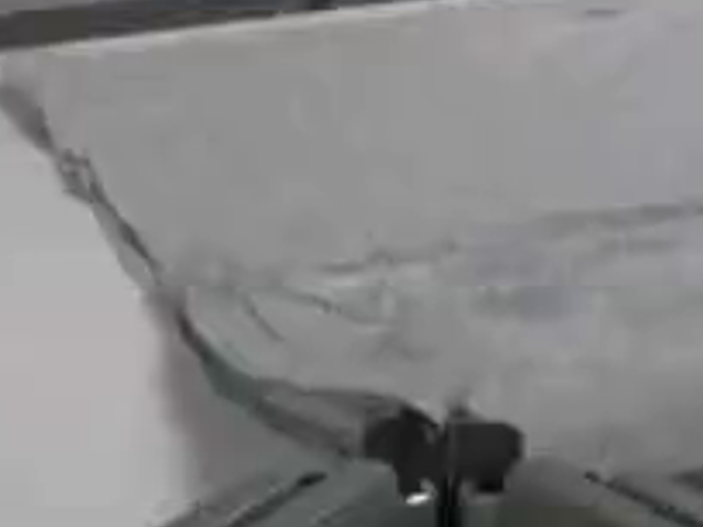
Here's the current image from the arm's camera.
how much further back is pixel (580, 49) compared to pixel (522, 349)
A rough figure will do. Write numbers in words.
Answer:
twenty-one centimetres
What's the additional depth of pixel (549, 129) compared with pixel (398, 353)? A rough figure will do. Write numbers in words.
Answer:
thirteen centimetres
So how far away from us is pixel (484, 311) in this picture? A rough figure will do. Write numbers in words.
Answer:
thirty-two centimetres
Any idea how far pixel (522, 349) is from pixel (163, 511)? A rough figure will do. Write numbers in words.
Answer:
ten centimetres
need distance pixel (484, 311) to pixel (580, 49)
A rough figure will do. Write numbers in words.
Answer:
twenty-four centimetres
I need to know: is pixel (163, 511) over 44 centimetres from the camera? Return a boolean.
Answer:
false
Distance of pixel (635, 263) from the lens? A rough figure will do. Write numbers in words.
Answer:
thirty-four centimetres
